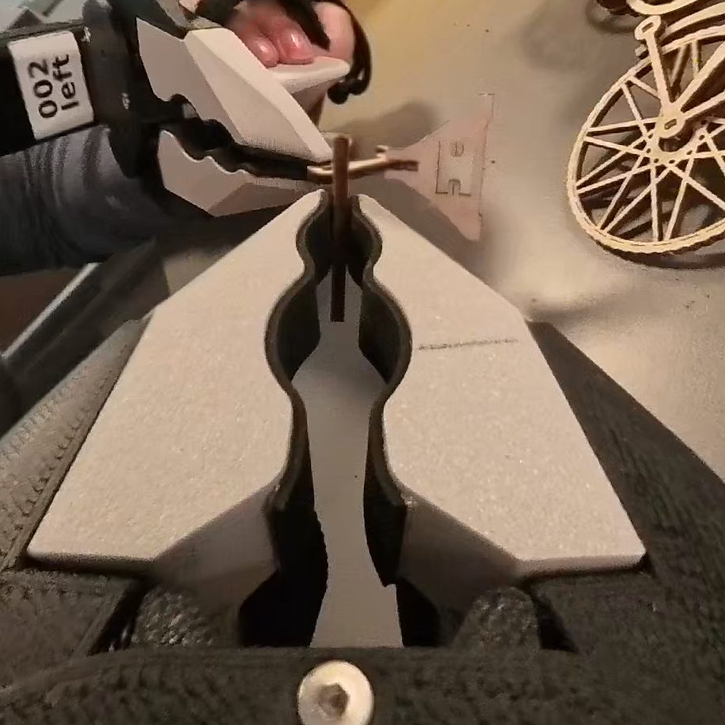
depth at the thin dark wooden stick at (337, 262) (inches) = 5.1
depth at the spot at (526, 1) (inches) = 10.5
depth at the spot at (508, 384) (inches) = 3.4
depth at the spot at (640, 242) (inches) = 6.5
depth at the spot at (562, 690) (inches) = 2.2
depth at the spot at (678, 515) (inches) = 2.9
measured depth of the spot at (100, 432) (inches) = 3.1
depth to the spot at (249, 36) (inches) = 8.4
